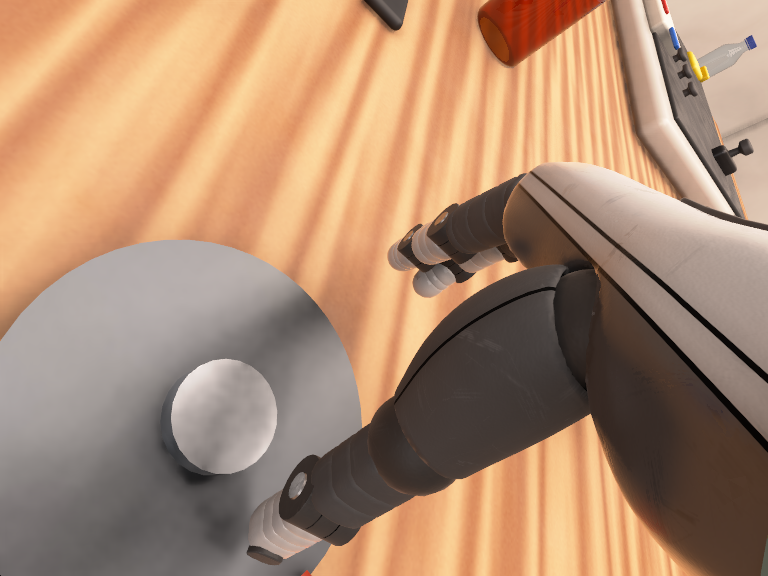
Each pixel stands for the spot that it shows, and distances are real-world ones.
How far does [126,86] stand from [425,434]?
186 millimetres

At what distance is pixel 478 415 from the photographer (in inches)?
3.45

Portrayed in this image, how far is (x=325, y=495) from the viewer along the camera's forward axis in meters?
0.113

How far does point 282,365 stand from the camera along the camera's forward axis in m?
0.175

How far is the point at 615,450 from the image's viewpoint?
6.9 cm

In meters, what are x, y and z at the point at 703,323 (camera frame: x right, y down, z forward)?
(0.039, 0.004, 0.060)

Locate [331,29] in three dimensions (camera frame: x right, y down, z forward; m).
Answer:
(-0.033, -0.162, 0.305)

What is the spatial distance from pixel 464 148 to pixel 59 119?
0.898 ft

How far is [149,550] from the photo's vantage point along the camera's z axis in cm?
13.0

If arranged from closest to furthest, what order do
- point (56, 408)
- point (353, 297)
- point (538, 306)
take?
point (538, 306) → point (56, 408) → point (353, 297)

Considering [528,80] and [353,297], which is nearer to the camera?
[353,297]

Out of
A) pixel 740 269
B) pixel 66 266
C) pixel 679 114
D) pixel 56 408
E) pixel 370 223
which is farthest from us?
pixel 679 114

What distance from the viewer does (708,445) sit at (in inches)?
2.14

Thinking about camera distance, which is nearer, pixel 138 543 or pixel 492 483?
pixel 138 543

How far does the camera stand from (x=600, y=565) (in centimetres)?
32.6

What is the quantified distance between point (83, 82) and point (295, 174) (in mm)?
94

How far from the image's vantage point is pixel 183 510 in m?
0.138

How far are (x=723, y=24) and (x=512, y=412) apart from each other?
286.1cm

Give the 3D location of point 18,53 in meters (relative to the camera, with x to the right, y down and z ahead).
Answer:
(-0.129, -0.083, 0.171)

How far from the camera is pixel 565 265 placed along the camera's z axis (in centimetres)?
9.3

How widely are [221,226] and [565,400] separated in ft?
0.542

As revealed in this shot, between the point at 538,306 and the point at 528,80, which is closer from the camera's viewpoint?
the point at 538,306
